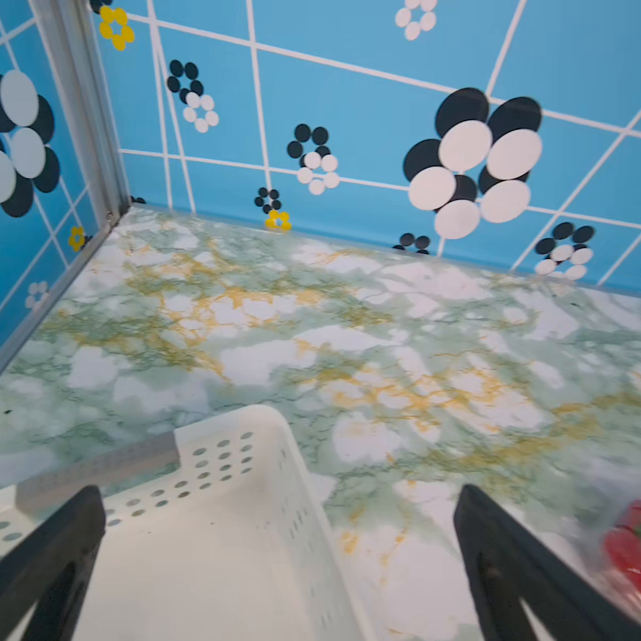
Operator: Give the lateral move that would center the gripper on the white basket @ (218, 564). A rough figure will do.
Robot: Centering the tool tip on the white basket calls for a sideways translation of 4 centimeters to the left.
Operator: Robot, how far forward along the gripper's axis is the white basket from your fingertips? A rough figure will do.
Robot: Along the gripper's pointing direction, the white basket lies ahead of the fingertips by 8 centimeters.
